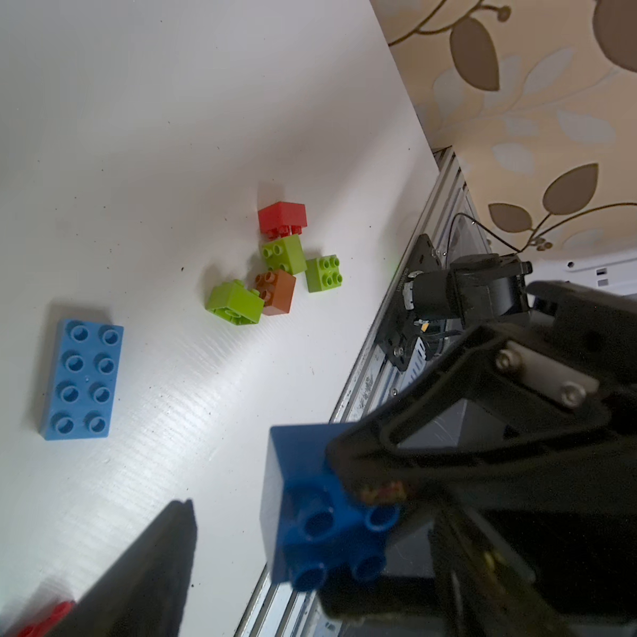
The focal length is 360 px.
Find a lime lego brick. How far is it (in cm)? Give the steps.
Pixel: (235, 303)
Endpoints: (212, 289), (260, 315)
Size in the image = √((260 - 212)² + (315 - 289)²) = 55 px
Actual size ≈ 4.2 cm
Depth = focal length × actual size / size in the image = 360 × 4.2 / 55 = 27.5 cm
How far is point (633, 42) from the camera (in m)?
0.455
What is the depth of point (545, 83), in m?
0.523
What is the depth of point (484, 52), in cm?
53.0
